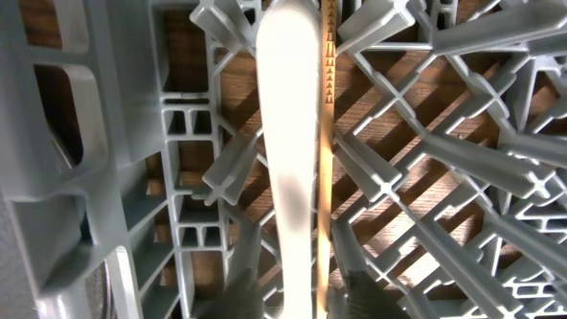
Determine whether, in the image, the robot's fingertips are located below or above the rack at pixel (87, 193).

Below

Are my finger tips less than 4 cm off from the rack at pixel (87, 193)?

Nope

